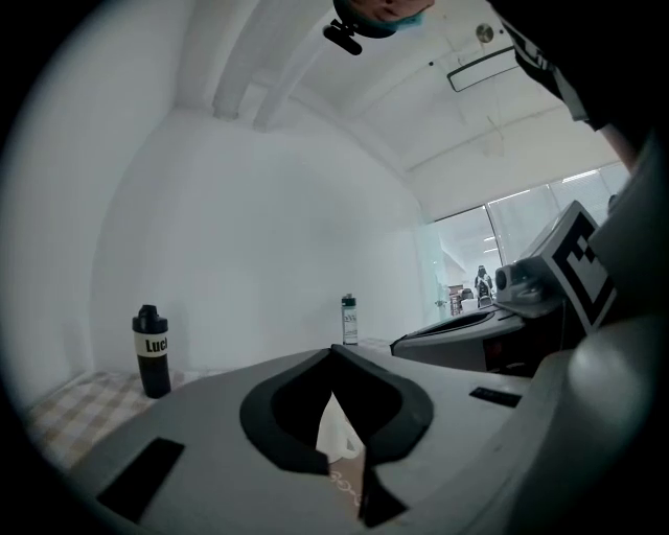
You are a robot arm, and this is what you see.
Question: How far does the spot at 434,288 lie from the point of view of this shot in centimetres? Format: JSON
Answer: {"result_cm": 183.8}

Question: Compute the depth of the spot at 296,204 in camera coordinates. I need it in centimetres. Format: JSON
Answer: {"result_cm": 73.3}

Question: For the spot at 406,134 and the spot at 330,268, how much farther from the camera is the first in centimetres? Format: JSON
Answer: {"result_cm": 123.8}

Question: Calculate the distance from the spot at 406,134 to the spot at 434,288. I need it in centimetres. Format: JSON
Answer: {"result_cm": 251.9}

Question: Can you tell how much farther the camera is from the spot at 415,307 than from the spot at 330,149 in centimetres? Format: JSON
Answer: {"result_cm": 38.0}

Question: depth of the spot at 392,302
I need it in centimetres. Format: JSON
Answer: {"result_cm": 113.5}

